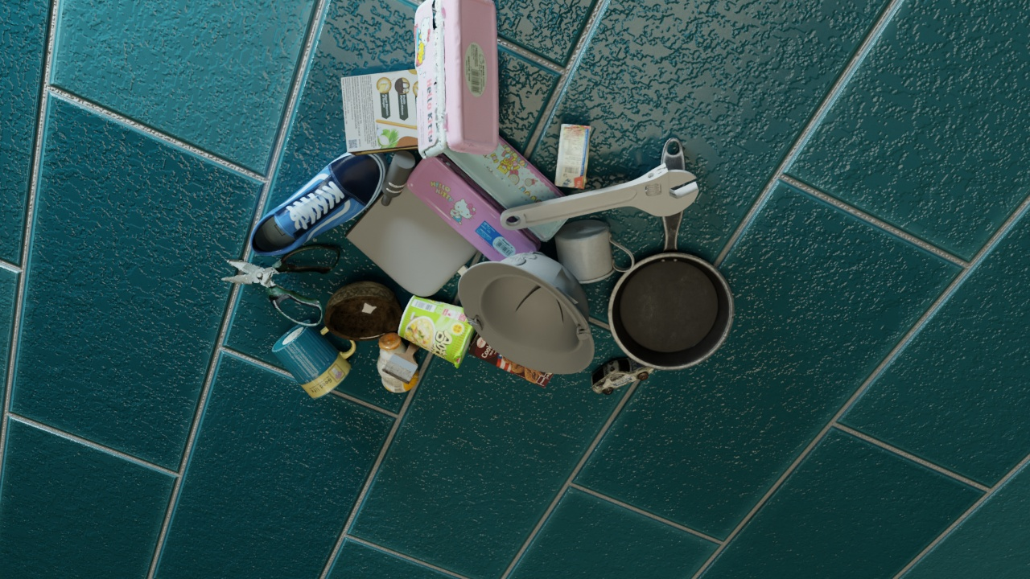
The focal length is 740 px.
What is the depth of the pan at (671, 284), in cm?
109.8
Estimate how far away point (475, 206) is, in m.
1.03
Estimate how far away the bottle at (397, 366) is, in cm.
120.5
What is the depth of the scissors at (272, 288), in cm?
115.3
